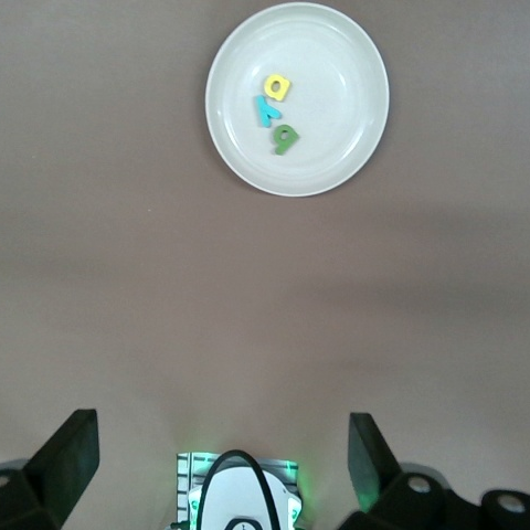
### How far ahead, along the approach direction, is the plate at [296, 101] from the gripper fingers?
~0.341 m.

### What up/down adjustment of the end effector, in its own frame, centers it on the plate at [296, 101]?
Up: 0.208 m.

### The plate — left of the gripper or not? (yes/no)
No.

